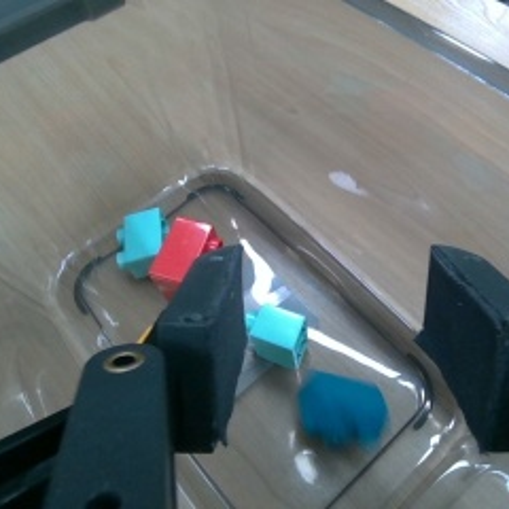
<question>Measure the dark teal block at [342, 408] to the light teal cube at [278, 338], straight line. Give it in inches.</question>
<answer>About 1.8 in apart.</answer>
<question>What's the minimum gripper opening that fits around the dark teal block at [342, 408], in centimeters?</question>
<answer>3.9 cm or so.</answer>
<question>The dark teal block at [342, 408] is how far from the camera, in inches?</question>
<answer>Roughly 7.7 in from the viewpoint.</answer>
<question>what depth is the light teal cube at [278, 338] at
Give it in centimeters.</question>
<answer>The camera is 18.2 cm from the light teal cube at [278, 338].</answer>
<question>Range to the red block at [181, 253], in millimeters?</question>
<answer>The camera is 207 mm from the red block at [181, 253].</answer>
